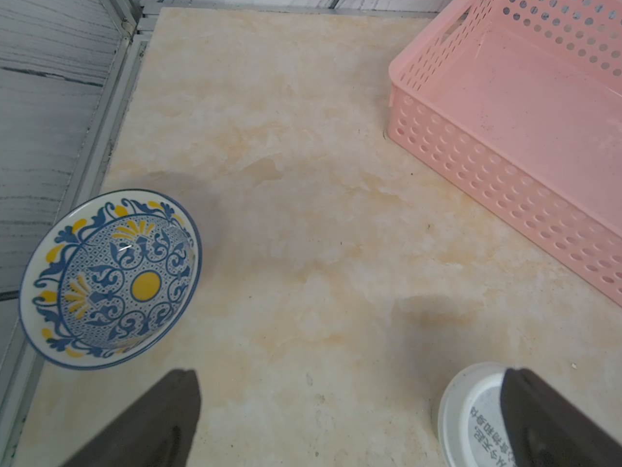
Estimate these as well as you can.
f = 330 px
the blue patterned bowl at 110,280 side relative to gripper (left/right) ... left
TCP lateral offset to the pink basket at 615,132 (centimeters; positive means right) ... 31
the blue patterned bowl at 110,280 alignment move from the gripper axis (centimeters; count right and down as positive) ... [-19, 9]
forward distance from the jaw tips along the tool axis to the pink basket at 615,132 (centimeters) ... 29
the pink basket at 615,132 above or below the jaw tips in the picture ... above
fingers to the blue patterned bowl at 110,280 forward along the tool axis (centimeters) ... 15
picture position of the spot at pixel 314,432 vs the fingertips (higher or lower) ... lower
